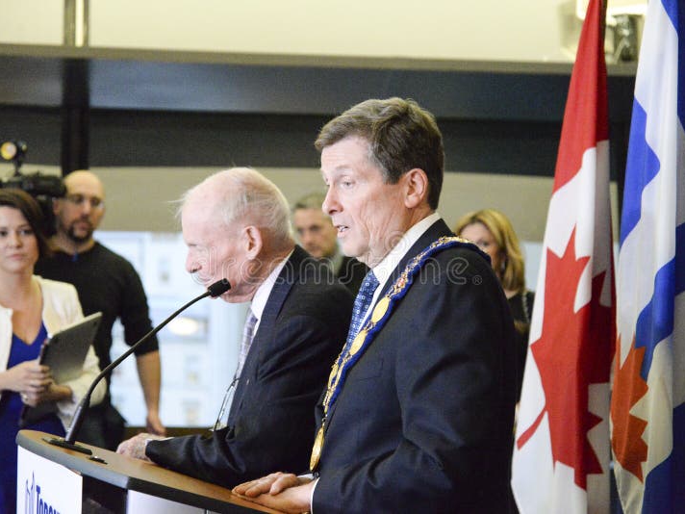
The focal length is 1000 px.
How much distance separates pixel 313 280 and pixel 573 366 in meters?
0.68

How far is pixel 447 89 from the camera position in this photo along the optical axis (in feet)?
15.4

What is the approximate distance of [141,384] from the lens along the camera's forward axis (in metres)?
4.34

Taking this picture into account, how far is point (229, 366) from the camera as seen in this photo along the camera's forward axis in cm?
498

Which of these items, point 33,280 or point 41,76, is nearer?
point 33,280

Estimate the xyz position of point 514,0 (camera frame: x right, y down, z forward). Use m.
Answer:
(0.80, -1.20, 4.66)

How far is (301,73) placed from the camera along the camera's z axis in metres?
4.48

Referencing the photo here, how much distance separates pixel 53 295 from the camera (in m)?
3.63

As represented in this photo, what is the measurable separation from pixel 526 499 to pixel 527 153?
2.96 metres

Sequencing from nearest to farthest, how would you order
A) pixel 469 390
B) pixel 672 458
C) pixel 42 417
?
pixel 469 390, pixel 672 458, pixel 42 417

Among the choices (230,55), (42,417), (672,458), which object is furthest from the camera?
(230,55)

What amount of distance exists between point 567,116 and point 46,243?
6.38 ft

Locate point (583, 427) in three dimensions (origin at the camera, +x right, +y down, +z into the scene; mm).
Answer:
(585, 415, 2423)

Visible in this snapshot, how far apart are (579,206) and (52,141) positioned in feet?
10.8

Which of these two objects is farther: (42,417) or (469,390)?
(42,417)

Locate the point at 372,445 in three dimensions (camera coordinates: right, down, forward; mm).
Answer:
(51, 316, 1674)

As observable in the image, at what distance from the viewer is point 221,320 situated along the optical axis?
4.96m

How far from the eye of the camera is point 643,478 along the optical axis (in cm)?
219

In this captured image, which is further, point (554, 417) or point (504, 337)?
point (554, 417)

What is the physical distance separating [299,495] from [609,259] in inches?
47.5

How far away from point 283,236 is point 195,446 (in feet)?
1.88

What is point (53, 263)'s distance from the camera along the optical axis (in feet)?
13.4

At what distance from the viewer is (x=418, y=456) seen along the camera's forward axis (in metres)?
1.56
